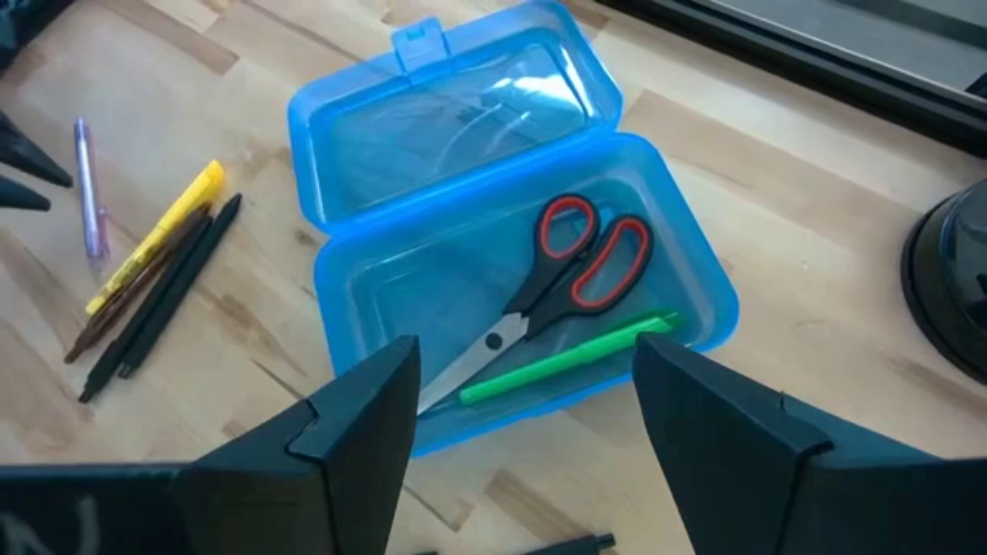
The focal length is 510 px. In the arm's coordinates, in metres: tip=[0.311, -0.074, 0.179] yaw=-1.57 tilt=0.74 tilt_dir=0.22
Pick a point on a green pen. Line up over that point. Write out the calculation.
Green pen: at (569, 358)
Going straight down, the gripper lands at: (574, 425)
Gap right in the picture ≈ 0.000 m
Gap up in the picture ≈ 0.036 m
Picture right, in the arm's axes = (cos(yaw), sin(yaw)) = (cos(-1.57), sin(-1.57)) = (0.001, -1.000)
Picture up, in the arm's axes = (-sin(yaw), cos(yaw)) = (1.000, 0.001)
Move = gap right · picture right + gap up · picture up = 0.000 · (0.001, -1.000) + 0.036 · (1.000, 0.001) = (0.036, 0.000) m
Goal = tip + move = (0.311, -0.074) + (0.036, 0.000) = (0.347, -0.074) m
Distance to move = √(0.036² + 0.000²) = 0.036 m
Lined up to begin with (within 0.02 m)? 0.036 ≥ 0.02, so no
